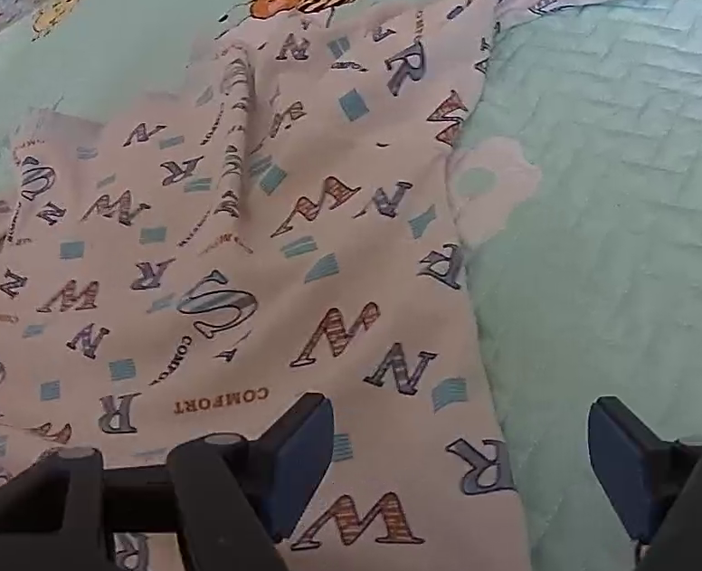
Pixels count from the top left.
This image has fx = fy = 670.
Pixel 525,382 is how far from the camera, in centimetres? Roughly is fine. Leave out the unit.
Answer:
20
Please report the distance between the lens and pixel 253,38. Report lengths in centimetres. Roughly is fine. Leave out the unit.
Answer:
43
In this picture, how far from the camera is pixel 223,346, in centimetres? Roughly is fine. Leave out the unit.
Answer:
26
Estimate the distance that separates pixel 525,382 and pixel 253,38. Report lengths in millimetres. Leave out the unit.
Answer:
328
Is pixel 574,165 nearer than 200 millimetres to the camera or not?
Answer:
no
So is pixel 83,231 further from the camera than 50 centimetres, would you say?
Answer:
no
